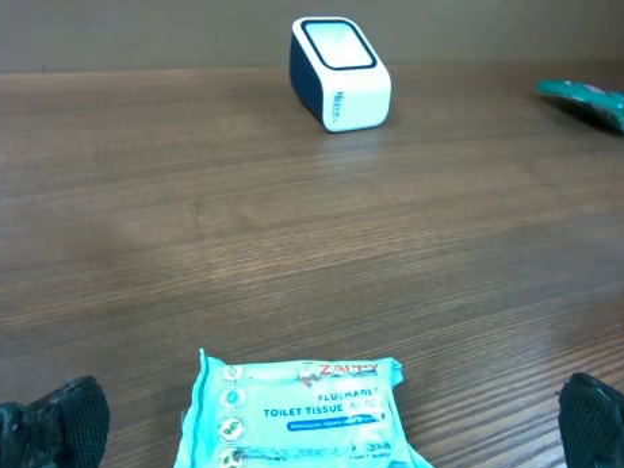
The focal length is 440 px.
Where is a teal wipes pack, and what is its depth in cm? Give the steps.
Location: (294, 421)
Edge pixels: (184, 418), (398, 418)
Size in pixels = 398 - 184 = 214 px
Real size ≈ 10.8 cm
Distance from the camera = focal length · real size / size in pixels = 440 · 10.8 / 214 = 22.2 cm
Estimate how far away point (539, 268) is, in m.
0.376
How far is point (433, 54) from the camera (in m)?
0.713
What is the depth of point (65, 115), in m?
0.454
